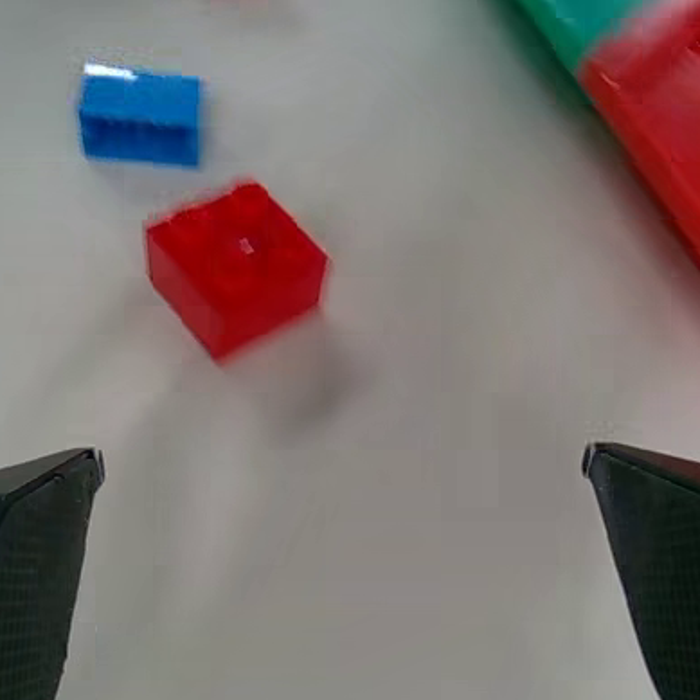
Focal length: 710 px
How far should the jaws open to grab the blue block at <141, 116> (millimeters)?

34

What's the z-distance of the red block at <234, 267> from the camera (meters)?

0.169

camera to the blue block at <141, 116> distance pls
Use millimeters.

195

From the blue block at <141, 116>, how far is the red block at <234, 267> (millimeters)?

61

